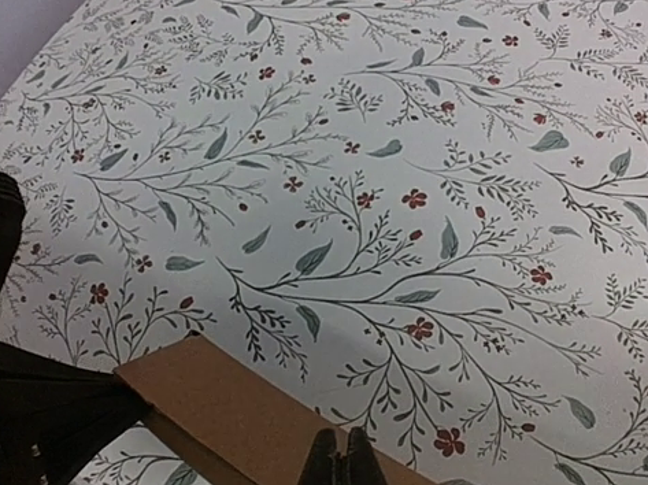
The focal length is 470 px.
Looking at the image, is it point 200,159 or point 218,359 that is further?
point 200,159

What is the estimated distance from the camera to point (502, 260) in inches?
11.71

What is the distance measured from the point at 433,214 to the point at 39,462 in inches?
10.96

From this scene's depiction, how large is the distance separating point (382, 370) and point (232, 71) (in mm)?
315

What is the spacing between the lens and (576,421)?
0.242 m

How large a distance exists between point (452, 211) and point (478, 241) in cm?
2.9

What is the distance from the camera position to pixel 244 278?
12.89 inches

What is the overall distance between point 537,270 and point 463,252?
0.172ft

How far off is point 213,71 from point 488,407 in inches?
15.20

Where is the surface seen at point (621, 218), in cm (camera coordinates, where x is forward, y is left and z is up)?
(29.2, -21.5, 1.4)

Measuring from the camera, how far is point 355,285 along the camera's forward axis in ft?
1.018

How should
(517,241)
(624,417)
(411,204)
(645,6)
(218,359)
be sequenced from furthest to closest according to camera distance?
(645,6)
(411,204)
(517,241)
(624,417)
(218,359)

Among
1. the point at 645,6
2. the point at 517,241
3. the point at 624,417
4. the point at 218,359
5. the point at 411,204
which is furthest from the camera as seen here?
the point at 645,6

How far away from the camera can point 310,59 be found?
16.50 inches

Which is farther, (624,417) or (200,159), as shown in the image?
(200,159)

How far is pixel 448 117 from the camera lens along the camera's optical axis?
14.13 inches

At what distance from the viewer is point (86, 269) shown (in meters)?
0.357

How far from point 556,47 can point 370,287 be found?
0.291 metres

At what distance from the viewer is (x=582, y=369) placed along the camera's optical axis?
0.255 meters

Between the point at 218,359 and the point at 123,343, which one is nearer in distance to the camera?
the point at 218,359

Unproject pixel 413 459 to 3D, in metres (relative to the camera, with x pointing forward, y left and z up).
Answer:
(0.253, -0.051, -0.129)

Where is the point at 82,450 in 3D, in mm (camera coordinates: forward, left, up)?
(158, 96, -84)

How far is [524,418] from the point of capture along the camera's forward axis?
250 millimetres
